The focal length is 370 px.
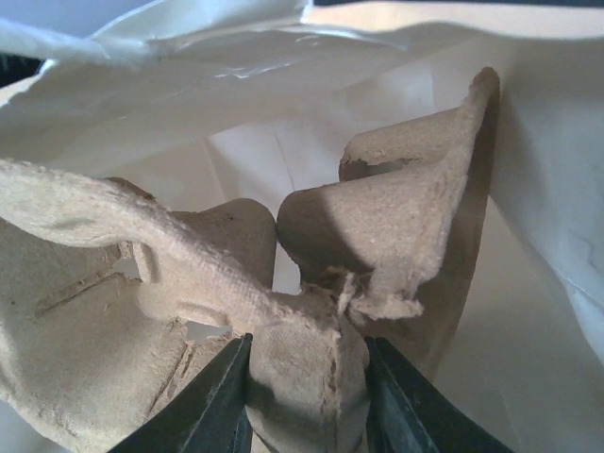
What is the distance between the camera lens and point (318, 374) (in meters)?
0.070

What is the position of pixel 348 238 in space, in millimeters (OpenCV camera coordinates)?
(11, 2, 83)

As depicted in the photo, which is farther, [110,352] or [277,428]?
[110,352]

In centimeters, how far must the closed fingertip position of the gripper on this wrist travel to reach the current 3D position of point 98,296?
8.0

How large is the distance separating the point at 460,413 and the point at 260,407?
1.54 inches

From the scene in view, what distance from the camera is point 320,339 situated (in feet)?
0.229

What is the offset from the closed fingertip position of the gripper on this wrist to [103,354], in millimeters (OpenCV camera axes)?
(-67, 9, 25)

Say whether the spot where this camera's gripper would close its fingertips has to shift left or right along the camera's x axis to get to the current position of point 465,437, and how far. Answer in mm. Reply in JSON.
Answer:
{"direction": "right", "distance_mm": 20}

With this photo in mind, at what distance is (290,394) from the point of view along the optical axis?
73 millimetres

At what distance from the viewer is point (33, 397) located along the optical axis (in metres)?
0.110

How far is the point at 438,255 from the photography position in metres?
0.070

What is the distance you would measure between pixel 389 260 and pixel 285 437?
42 mm

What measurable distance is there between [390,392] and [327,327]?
0.017m

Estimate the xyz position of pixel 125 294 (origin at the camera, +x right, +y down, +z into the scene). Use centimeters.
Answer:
(-6.1, 2.4, 13.0)

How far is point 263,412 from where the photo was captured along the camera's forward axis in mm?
76

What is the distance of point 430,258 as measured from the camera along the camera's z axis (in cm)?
7.0

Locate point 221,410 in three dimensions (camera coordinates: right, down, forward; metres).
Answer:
(-0.013, 0.032, 0.064)

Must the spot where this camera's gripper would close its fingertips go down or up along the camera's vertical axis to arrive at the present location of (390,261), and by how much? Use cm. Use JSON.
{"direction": "up", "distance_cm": 2.6}

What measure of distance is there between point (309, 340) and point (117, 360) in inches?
3.21

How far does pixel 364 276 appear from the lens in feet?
0.256

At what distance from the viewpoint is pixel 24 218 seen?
0.267ft

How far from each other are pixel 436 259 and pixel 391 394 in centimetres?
2.7

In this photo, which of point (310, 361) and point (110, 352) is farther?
point (110, 352)

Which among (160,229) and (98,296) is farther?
(98,296)
